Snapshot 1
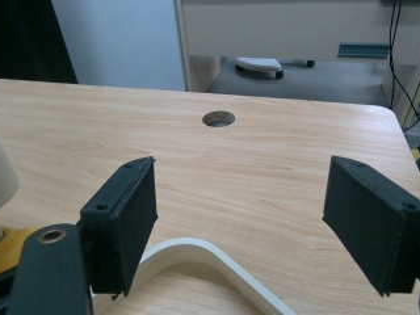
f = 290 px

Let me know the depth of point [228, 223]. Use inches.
10.6in
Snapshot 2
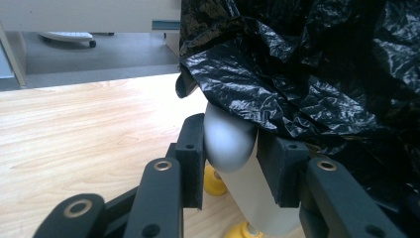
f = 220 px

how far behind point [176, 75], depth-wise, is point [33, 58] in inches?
37.3in
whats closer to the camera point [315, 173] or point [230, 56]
point [315, 173]
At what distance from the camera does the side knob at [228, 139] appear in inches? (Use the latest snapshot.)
3.4in
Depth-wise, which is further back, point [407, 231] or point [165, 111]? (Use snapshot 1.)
point [165, 111]
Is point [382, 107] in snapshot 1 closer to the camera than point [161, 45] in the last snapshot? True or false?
true
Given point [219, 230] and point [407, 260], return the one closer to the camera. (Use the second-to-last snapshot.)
point [407, 260]
